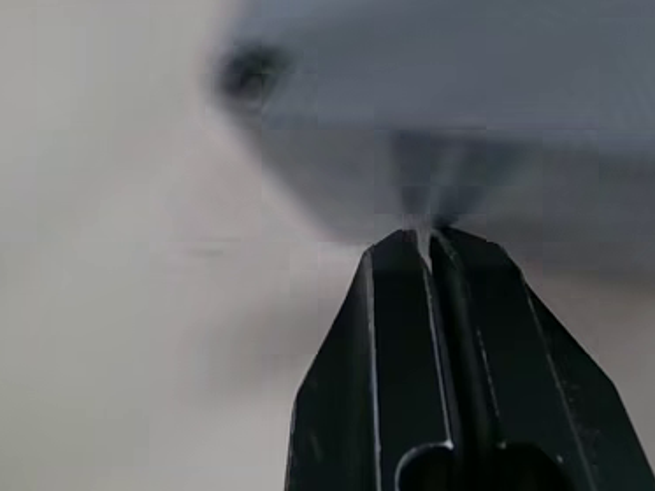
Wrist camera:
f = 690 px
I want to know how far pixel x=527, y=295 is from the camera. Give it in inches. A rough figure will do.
3 inches or so.
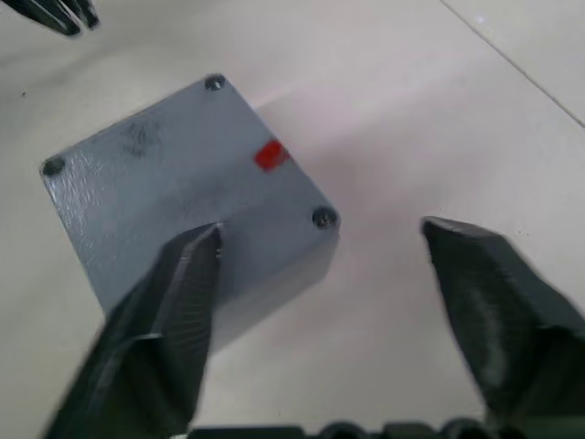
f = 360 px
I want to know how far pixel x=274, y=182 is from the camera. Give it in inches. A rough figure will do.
4 inches or so.
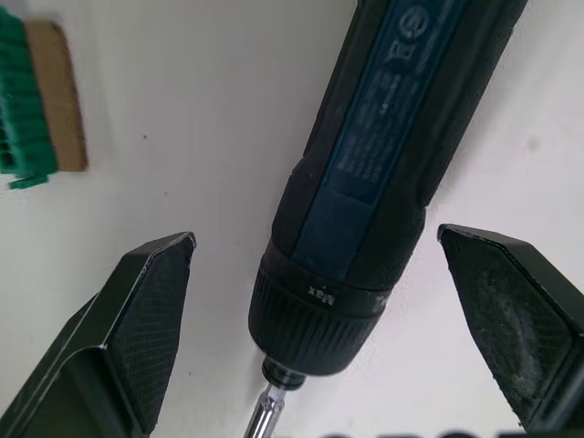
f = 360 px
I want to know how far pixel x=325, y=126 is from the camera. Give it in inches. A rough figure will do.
4 inches or so.
